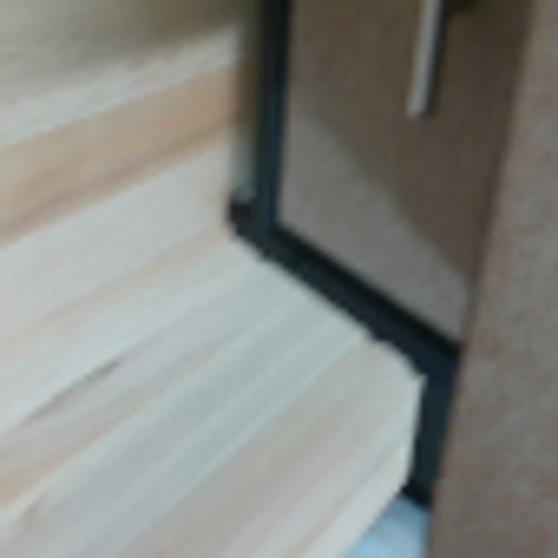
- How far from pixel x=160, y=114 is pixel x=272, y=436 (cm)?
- About 23.6 centimetres
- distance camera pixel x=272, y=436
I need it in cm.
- About 60.1 centimetres
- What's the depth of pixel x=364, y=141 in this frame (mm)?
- About 439 millimetres
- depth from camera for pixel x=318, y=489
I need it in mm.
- About 684 millimetres
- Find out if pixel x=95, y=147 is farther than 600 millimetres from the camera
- No
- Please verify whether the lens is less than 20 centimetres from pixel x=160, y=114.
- No
